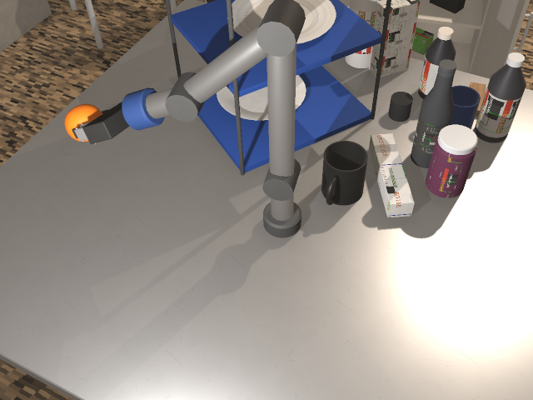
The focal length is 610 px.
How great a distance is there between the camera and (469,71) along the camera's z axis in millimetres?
2570

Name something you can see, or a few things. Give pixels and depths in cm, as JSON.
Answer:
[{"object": "jar", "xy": [451, 161], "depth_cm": 108.6}, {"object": "bottle", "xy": [433, 59], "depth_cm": 127.5}]

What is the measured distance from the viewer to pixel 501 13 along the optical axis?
214.5cm

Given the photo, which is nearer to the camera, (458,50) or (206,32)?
(206,32)

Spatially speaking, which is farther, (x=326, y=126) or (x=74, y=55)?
(x=74, y=55)

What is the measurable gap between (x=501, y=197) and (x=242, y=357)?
1.935 feet

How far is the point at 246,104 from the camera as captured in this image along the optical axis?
133.6cm

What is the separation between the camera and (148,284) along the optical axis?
105.3cm

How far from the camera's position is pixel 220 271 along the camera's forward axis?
106.7cm

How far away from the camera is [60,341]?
0.985 meters

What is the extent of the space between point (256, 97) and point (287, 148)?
0.422 meters

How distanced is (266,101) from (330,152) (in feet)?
0.862

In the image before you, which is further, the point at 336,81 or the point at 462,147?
the point at 336,81

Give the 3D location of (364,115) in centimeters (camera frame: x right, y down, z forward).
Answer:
(21.2, -18.3, 130.9)

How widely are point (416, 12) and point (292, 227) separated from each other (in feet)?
1.895

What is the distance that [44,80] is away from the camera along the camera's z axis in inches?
103.65

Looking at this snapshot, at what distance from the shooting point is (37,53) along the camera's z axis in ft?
9.066

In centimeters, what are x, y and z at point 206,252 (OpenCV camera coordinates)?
(-10.9, 9.6, 109.4)
